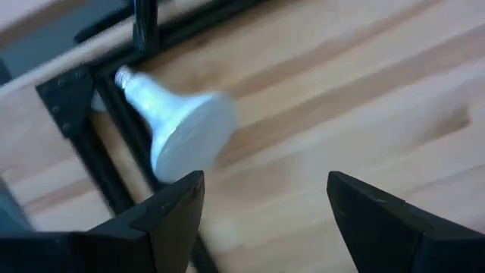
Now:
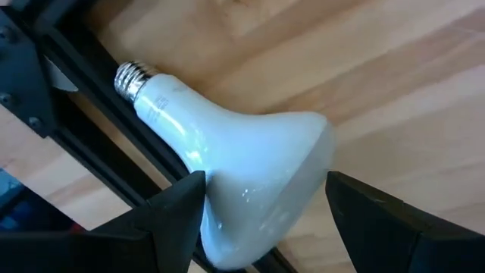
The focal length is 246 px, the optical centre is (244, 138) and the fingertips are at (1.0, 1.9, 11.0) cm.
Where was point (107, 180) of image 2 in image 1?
[98, 184]
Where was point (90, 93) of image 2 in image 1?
[114, 112]
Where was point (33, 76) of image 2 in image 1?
[82, 97]
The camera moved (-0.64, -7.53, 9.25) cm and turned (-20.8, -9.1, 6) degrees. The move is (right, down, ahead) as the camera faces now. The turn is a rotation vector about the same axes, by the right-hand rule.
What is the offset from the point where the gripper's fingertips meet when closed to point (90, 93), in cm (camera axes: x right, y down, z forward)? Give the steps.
In image 1: (114, 112)
Lens distortion: small
Without the rotation = (114, 112) rotated by (20.8, 9.1, -6) degrees = (144, 32)
Disparity in y = 32 - 93 = -61 px
Pixels from centre = 32 - 138 = -106 px
Depth = (focal length × move down - pixels from centre × move ahead) / disparity = (246 × (-7.53) - (-106) × 9.25) / (-61) = (-1852.38 - (-980.5)) / (-61) = -871.88 / (-61) = 14.3 cm
Right of the camera ≈ -9.1 cm
Down from the camera ≈ -2.7 cm
Offset = (right, down, depth) - fingertips = (-9.1, -2.7, 14.3) - (1.0, 1.9, 11.0) = (-10.1, -4.6, 3.3) cm
Would closing now pinch that exact spot? no
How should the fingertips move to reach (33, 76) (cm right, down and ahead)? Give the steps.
In image 1: (82, 97)
Lens distortion: small
Without the rotation = (82, 97) rotated by (20.8, 9.1, -6) degrees = (110, 20)
Disparity in x = 110 - 33 = 77 px
Pixels from centre = 110 - 244 = -134 px
Depth = (focal length × move right - pixels from centre × move ahead) / disparity = (246 × (-0.64) - (-134) × 9.25) / 77 = (-157.44 - (-1239.5)) / 77 = 1082.06 / 77 = 14.1 cm
Right of the camera ≈ -12.3 cm
Down from the camera ≈ -3.6 cm
Offset = (right, down, depth) - fingertips = (-12.3, -3.6, 14.1) - (1.0, 1.9, 11.0) = (-13.3, -5.5, 3.1) cm
Would closing now pinch that exact spot? no
